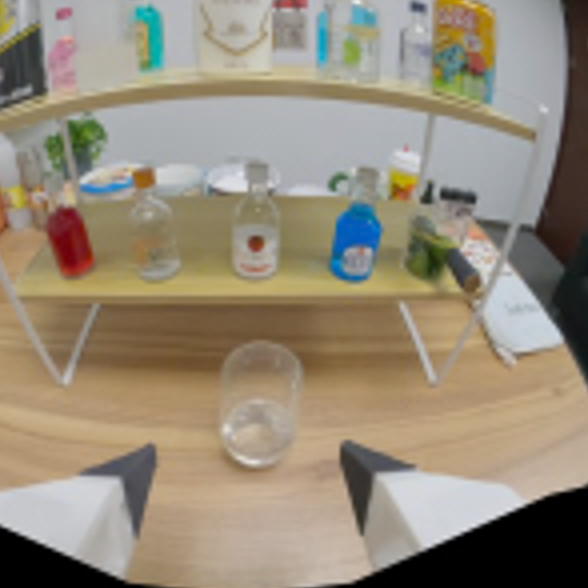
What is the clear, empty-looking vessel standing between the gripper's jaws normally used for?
Holding drinks

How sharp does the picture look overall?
It is quite blurry and low in resolution, so fine print can't be read.

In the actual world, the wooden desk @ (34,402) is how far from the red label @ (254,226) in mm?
354 mm

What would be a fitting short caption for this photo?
Robot gripper facing a bottle shelf

